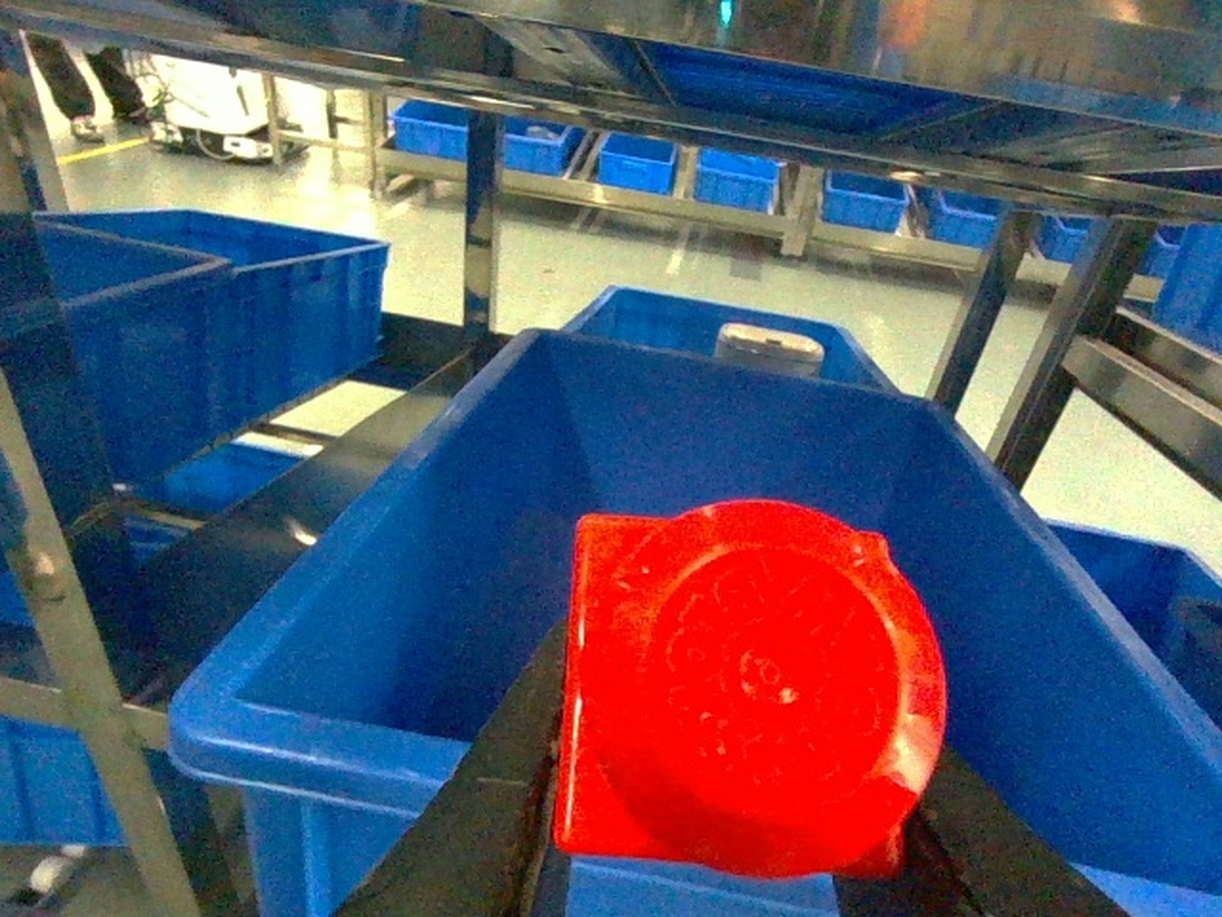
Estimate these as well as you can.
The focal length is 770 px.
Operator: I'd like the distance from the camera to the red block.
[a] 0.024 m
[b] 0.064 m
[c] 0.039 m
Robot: b
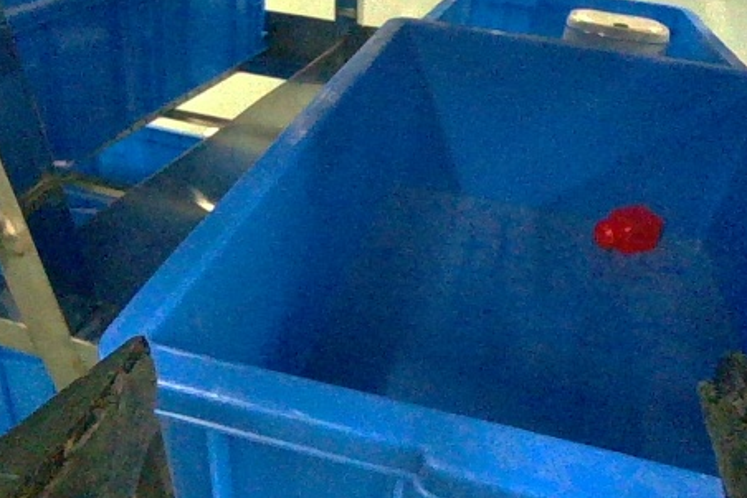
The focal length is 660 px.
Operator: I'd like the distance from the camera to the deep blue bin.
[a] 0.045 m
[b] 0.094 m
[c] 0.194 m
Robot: c
